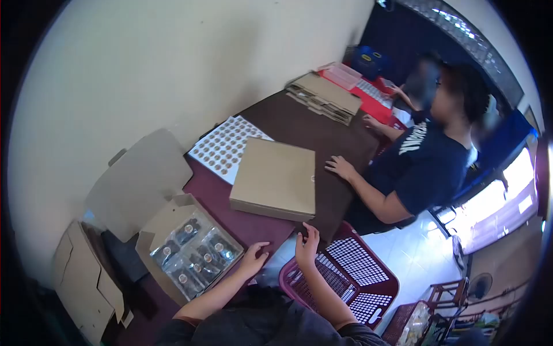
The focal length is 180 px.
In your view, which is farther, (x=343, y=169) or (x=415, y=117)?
(x=415, y=117)

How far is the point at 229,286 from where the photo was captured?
1.264 feet

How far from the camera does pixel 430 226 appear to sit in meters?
1.72

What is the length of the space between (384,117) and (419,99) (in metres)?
0.62

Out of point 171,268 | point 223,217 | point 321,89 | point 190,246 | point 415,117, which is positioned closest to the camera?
point 171,268

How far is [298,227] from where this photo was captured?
72.4 cm

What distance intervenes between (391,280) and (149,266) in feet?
3.73

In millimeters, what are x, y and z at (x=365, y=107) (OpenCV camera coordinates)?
(716, -574, 1278)

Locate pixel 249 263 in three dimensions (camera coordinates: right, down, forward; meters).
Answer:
(-0.086, 0.248, 0.451)

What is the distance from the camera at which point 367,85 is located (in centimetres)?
164.4

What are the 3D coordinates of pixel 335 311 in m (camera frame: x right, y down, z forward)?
(0.146, 0.355, 0.345)

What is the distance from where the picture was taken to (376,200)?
0.54 metres

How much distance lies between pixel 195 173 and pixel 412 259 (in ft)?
7.51

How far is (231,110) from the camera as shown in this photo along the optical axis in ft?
3.15

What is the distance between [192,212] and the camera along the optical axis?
26.61 inches

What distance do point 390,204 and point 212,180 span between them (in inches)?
28.07

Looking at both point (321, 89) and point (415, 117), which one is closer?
point (321, 89)

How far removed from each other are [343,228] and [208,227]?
59.0cm

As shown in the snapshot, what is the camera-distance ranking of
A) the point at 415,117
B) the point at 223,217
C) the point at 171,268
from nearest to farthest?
the point at 171,268, the point at 223,217, the point at 415,117

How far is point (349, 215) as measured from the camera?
75.5cm

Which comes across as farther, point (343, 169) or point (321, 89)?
point (321, 89)

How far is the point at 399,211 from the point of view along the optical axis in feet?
1.65

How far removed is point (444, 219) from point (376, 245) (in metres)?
1.34
